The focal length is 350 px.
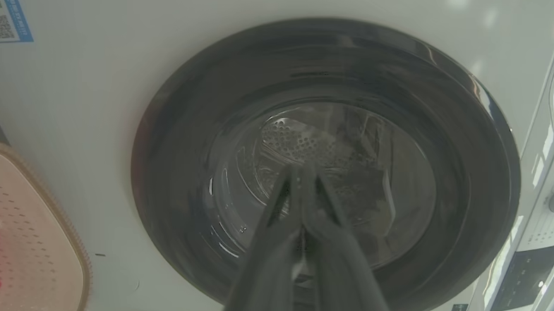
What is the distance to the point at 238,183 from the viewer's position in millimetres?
499

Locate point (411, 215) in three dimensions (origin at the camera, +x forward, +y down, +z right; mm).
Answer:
(462, 83, 185)

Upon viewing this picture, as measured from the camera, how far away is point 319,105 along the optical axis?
0.432m

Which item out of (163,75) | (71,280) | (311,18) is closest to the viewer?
(311,18)

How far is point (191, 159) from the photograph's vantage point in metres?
0.433

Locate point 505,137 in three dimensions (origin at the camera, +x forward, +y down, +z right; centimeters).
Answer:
(34.1, -1.8, 24.0)

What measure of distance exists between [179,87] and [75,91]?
16.1 centimetres

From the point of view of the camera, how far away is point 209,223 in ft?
1.610

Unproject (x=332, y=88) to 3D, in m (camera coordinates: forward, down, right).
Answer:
(0.368, -0.071, 0.060)

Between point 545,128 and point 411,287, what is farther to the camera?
point 411,287

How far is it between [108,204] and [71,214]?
3.04 inches

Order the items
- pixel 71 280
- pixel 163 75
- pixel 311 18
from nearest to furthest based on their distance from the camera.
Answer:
1. pixel 311 18
2. pixel 163 75
3. pixel 71 280

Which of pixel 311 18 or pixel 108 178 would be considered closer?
pixel 311 18

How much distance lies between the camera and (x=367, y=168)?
46.6 centimetres

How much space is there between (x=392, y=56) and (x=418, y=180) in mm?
181

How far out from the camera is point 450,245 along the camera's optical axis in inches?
17.12

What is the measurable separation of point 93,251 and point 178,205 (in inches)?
10.26

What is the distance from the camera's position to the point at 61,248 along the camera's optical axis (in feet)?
1.603

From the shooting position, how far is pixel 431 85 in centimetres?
33.5

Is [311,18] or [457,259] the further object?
[457,259]

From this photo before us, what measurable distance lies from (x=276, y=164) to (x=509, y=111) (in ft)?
0.990

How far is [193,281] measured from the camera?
52.8cm

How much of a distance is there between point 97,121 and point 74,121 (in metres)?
0.034
